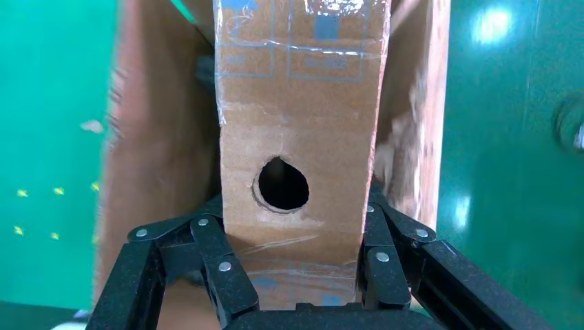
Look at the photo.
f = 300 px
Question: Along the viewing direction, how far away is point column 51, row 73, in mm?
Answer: 441

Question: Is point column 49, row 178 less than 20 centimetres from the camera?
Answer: No.

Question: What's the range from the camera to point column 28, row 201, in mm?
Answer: 468

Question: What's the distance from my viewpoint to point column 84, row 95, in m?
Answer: 0.444

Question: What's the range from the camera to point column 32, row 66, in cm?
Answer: 44.0

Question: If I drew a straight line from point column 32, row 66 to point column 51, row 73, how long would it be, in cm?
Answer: 3.1

